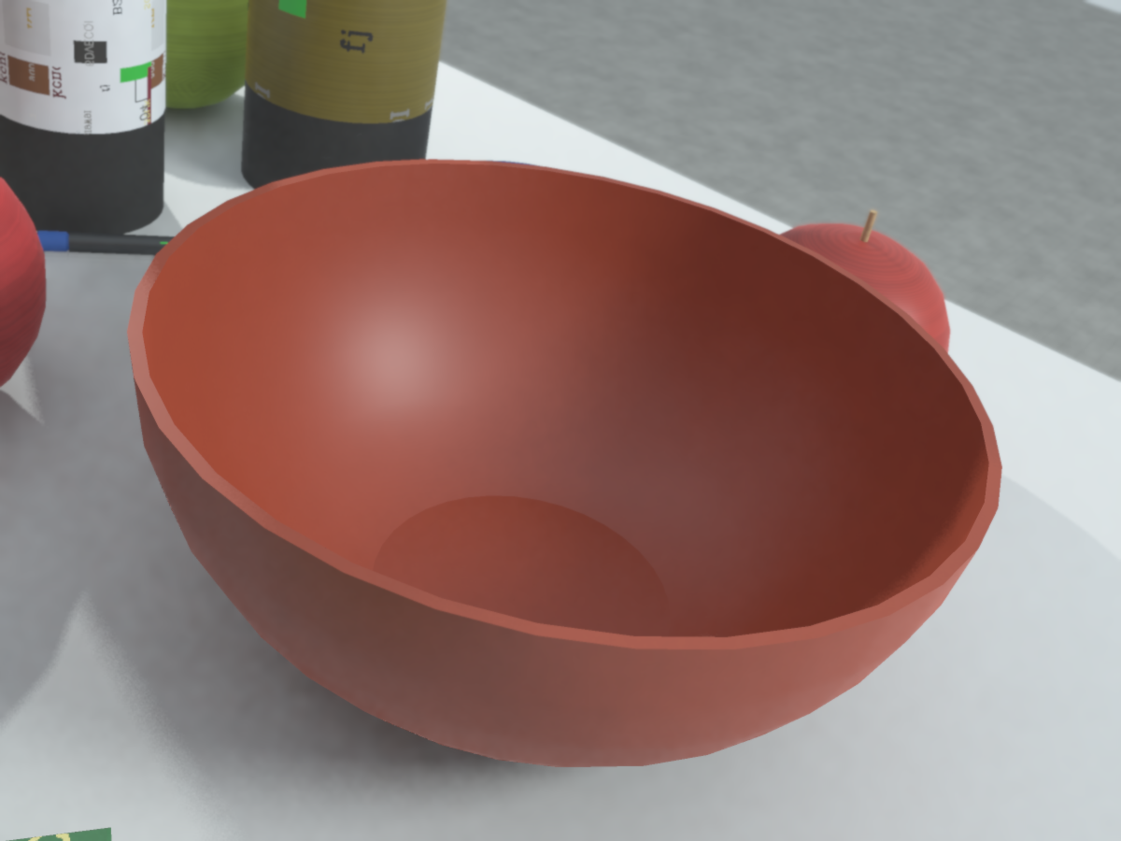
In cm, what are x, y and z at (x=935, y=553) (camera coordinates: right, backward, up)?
(8.6, -28.9, -3.1)

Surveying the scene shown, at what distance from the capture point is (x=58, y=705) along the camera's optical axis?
283mm

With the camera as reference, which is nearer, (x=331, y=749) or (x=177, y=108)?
(x=331, y=749)

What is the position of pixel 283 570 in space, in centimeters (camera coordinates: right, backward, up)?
(-4.9, -22.4, -2.7)

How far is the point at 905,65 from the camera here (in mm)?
3226

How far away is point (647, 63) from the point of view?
2857 millimetres

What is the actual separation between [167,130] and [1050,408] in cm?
38.1

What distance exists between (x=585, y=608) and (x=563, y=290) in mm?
104

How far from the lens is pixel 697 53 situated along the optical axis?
2984 millimetres

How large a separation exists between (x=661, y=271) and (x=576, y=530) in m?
0.083

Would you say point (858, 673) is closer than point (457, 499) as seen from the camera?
Yes

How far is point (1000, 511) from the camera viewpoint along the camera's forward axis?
16.47 inches

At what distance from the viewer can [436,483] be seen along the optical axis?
1.198 feet

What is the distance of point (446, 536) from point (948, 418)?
0.137 m

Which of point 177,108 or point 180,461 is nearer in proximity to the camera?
point 180,461

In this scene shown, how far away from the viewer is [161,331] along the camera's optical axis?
11.36 inches

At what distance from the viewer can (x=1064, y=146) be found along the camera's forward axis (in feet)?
9.573

